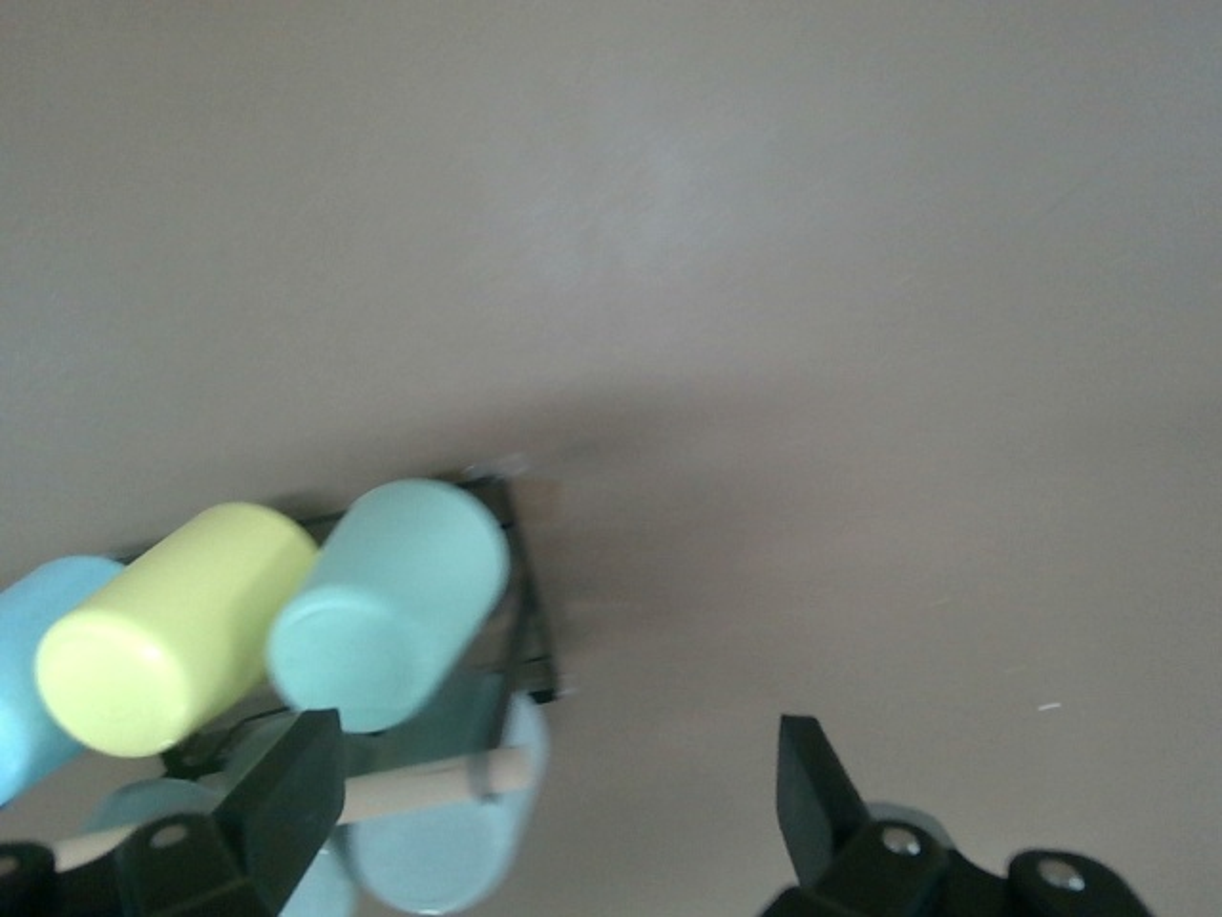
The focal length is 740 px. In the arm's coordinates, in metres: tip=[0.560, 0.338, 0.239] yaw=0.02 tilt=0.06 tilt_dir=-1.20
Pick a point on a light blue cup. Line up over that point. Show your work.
Light blue cup: at (405, 583)
Where the gripper would land: (582, 496)
Gap right in the picture ≈ -0.060 m
Gap up in the picture ≈ 0.001 m
Picture right, in the arm's axes = (cos(yaw), sin(yaw)) = (cos(0.02), sin(0.02)) = (1.000, 0.020)
Picture up, in the arm's axes = (-sin(yaw), cos(yaw)) = (-0.020, 1.000)
Move = gap right × picture right + gap up × picture up = -0.060 × (1.000, 0.020) + 0.001 × (-0.020, 1.000) = (-0.060, 0.000) m
Target = tip + move = (0.560, 0.338) + (-0.060, 0.000) = (0.500, 0.338) m
Distance to move = √((-0.060)² + 0.000²) = 0.060 m
Lined up before moving (within 0.02 m)? 0.060 ≥ 0.02, so no
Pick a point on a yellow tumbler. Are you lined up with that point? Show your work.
Yellow tumbler: at (159, 650)
Where the gripper would land: (582, 496)
Gap right in the picture ≈ -0.137 m
Gap up in the picture ≈ -0.013 m
Picture right, in the arm's axes = (cos(yaw), sin(yaw)) = (cos(0.02), sin(0.02)) = (1.000, 0.020)
Picture up, in the arm's axes = (-sin(yaw), cos(yaw)) = (-0.020, 1.000)
Move = gap right × picture right + gap up × picture up = -0.137 × (1.000, 0.020) + (-0.013) × (-0.020, 1.000) = (-0.137, -0.016) m
Target = tip + move = (0.560, 0.338) + (-0.137, -0.016) = (0.423, 0.322) m
Distance to move = √((-0.137)² + (-0.016)²) = 0.138 m
Lined up (within 0.02 m)? 0.138 ≥ 0.02, so no
